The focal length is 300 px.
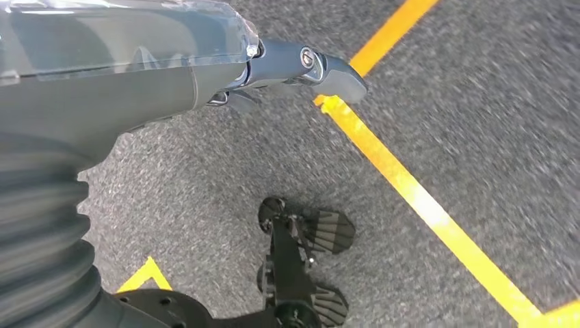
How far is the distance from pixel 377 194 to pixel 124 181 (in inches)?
19.59

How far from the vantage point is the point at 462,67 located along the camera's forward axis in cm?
34.3

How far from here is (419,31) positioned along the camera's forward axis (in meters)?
0.35

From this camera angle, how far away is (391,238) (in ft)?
1.31

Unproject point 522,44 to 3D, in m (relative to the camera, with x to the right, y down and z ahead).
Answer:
(0.252, -0.134, 0.318)

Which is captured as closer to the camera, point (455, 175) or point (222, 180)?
point (455, 175)

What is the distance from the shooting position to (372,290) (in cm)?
41.7

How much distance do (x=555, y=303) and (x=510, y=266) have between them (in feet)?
0.18

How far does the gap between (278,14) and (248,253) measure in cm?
37.7

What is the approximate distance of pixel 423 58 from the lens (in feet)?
1.17

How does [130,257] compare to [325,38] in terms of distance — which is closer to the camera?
[325,38]

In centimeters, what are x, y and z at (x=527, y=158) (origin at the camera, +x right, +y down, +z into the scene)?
(26.5, -1.0, 32.8)

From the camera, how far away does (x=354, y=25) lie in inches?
15.13

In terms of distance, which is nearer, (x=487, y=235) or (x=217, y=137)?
(x=487, y=235)

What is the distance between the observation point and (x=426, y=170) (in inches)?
14.61

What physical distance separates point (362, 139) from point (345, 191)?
0.08m

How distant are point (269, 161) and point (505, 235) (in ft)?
1.06

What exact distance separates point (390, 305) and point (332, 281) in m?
0.09

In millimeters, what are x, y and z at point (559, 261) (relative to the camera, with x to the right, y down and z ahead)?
(300, 106, 328)

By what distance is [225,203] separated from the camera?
502 mm

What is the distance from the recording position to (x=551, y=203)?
0.32 meters
